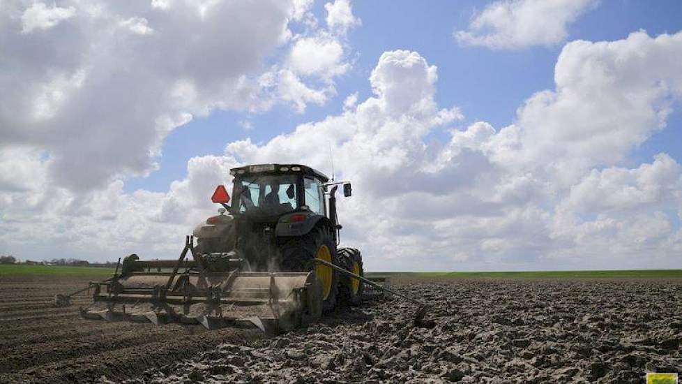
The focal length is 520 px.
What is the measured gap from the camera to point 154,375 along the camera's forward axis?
471 cm

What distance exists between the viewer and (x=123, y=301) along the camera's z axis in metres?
8.11

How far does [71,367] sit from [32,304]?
705 centimetres

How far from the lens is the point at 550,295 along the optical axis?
13.5 meters

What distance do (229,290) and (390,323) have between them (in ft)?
7.76

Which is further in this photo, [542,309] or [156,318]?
[542,309]

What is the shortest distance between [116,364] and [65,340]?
4.74 feet

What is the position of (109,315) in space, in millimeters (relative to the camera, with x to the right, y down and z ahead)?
(-3421, 1816, 7707)

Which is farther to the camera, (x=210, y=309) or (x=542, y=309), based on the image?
(x=542, y=309)

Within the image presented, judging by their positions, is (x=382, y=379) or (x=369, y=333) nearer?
(x=382, y=379)

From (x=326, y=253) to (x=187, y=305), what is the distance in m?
2.73

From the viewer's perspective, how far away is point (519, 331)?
258 inches

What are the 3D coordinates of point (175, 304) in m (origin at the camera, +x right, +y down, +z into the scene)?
(-2.42, 1.64, 7.62)

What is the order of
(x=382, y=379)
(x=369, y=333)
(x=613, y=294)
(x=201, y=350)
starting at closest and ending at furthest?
(x=382, y=379) → (x=201, y=350) → (x=369, y=333) → (x=613, y=294)

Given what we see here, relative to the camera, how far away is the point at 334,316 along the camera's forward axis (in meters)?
8.85

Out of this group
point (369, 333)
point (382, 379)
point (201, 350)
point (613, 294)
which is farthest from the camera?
point (613, 294)

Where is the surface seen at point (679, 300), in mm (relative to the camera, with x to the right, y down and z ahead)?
(7595, 2433, 11719)

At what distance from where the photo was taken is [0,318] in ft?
26.5

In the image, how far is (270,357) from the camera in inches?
211

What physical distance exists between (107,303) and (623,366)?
281 inches

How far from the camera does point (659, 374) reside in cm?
443

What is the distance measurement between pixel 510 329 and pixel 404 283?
49.2ft

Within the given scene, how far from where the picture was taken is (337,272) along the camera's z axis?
895cm
